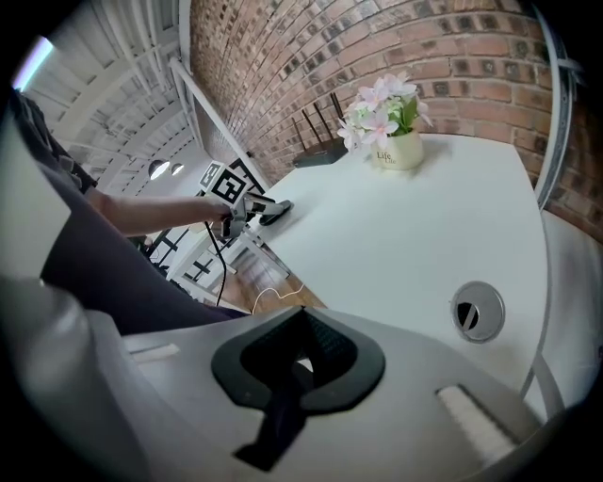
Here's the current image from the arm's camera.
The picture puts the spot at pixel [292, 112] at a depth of 0.68 metres.
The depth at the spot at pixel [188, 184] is 3.87 metres.
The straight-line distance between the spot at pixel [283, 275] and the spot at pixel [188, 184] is 5.04 metres.
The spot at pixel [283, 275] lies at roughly 1.24 metres from the camera.
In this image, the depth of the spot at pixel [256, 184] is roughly 1.83 metres.
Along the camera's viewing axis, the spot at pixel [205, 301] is 1.66 metres out.
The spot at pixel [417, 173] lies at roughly 0.24 metres from the camera.
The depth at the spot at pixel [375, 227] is 0.21 metres.
